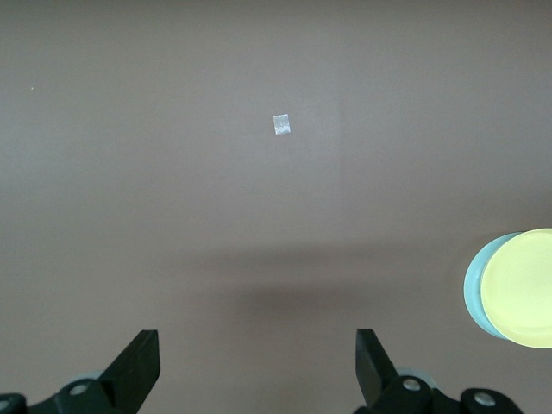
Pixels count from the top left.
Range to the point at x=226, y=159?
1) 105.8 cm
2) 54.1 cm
2
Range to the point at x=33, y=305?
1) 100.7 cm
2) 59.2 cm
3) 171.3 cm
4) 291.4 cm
2
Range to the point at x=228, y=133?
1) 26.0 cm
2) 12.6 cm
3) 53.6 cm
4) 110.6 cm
3
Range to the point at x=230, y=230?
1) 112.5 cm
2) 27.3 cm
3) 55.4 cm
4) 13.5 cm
3
